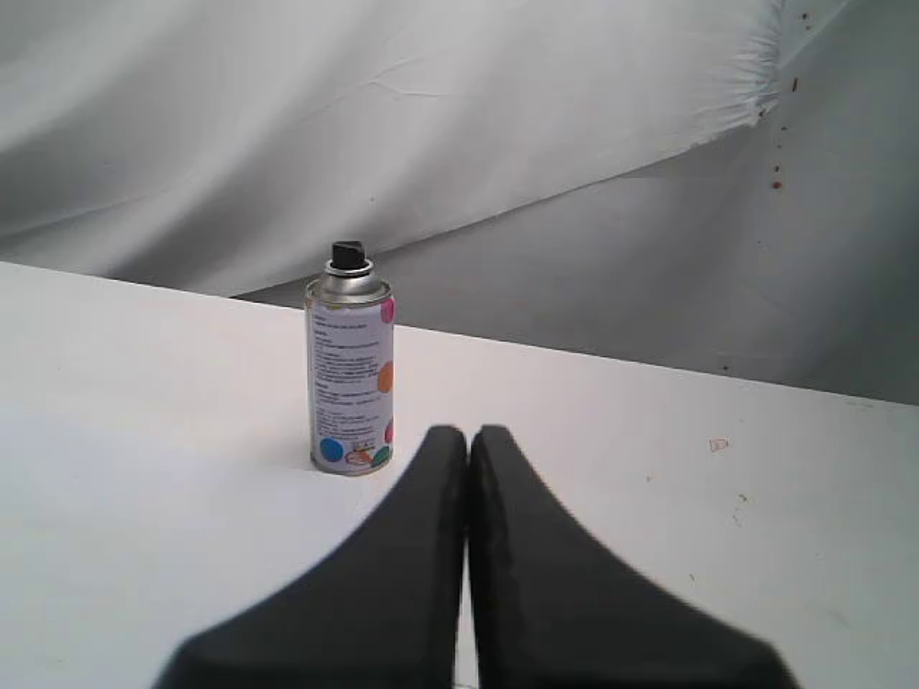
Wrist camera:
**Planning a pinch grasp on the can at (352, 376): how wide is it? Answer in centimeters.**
5.7 centimeters

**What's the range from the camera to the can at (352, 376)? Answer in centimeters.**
47.2 centimeters

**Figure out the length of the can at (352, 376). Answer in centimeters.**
16.4 centimeters

